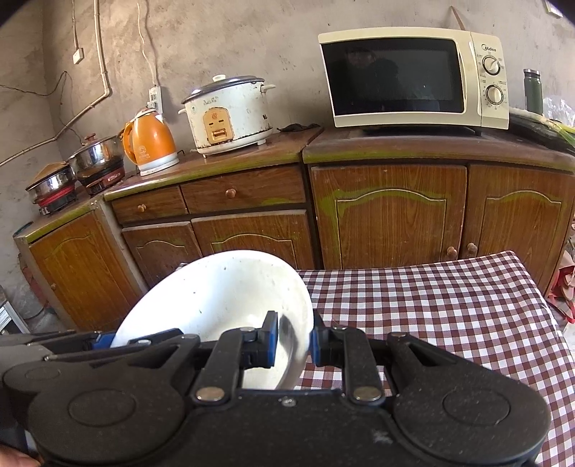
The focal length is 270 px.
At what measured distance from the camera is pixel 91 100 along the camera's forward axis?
1125 mm

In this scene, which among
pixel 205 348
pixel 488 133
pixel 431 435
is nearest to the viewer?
pixel 431 435

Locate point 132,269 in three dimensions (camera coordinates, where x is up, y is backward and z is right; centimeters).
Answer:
(-7.6, -100.7, -66.7)

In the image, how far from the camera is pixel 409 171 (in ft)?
1.746

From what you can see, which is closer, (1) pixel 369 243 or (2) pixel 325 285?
(2) pixel 325 285

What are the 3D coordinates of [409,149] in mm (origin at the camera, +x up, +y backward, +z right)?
(219, -499, 257)

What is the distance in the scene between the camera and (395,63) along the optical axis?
18.32 inches

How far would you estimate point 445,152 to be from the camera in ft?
1.561

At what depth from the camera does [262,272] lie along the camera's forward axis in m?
0.166

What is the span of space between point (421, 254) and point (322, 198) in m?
0.291

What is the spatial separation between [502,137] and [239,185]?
741 millimetres

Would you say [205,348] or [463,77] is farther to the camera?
[463,77]

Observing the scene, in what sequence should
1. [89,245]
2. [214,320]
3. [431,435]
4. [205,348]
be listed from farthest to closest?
[89,245] > [214,320] > [205,348] > [431,435]

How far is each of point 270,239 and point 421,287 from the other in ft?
1.386

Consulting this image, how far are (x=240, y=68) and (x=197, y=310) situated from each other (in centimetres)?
109.8

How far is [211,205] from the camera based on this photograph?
74.0 centimetres

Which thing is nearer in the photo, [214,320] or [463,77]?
[214,320]

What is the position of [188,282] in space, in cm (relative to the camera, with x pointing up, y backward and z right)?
(-2.2, -18.5, -7.3)

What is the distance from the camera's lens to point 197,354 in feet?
0.275

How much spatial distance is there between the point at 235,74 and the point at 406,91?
0.765 m

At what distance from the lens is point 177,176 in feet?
2.334

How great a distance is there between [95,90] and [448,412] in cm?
189.3

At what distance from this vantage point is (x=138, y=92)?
3.471ft
